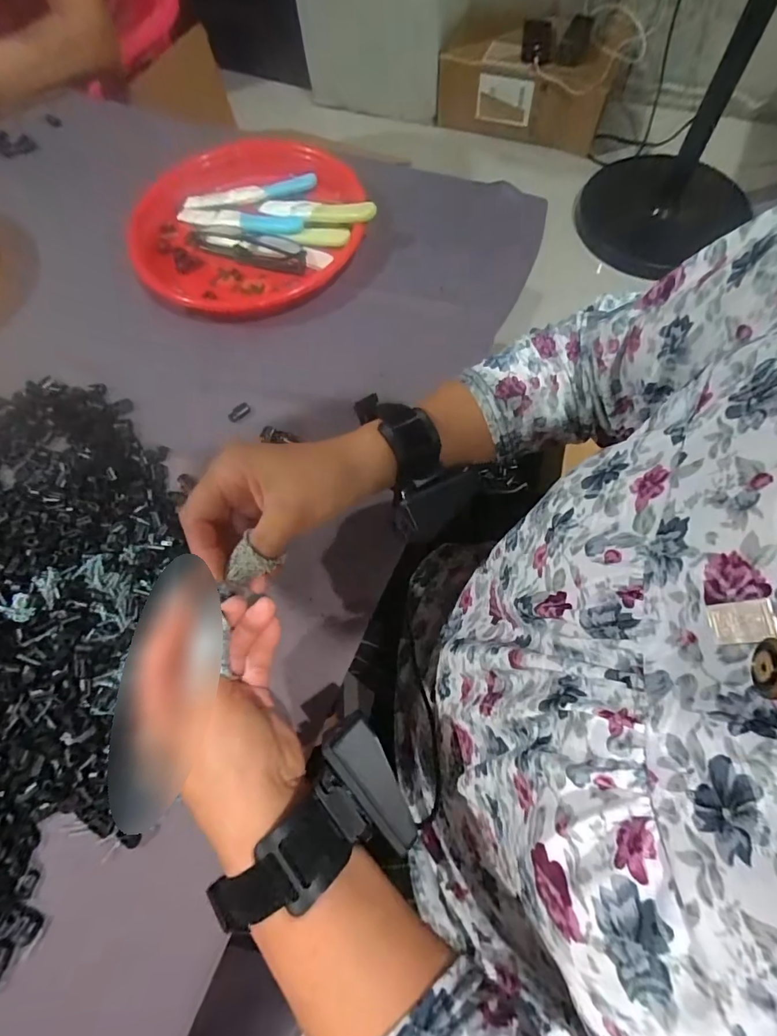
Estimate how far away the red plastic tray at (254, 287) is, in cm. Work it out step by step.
Opposite edges: (128, 227), (366, 227)
True span ~ 26.5 cm
Span in pixels = 366 - 128 = 238 px
Focal length ~ 450 px
Depth = focal length * true span / span in pixels = 450 * 26.5 / 238 = 50.1 cm
